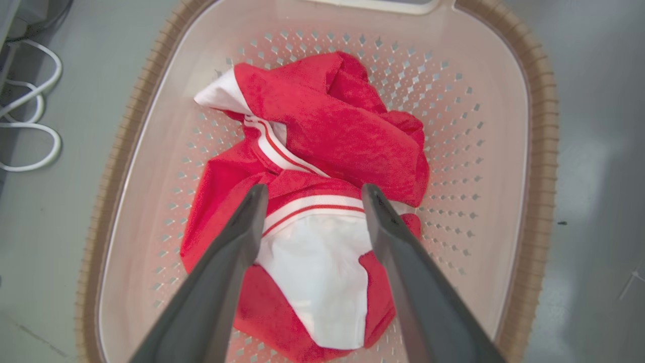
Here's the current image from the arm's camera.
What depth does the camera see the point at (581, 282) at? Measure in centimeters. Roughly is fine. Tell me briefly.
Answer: The depth is 24 cm.
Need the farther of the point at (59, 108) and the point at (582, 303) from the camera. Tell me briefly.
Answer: I think the point at (59, 108).
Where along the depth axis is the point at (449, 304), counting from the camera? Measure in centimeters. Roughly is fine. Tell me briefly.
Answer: The depth is 6 cm.
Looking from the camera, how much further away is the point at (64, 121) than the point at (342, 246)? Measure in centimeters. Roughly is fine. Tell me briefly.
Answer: 16 cm behind.
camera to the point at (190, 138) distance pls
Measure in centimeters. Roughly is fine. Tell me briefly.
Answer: Around 20 cm.
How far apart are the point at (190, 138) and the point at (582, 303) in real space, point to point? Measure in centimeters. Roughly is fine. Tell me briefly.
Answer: It's about 41 cm.
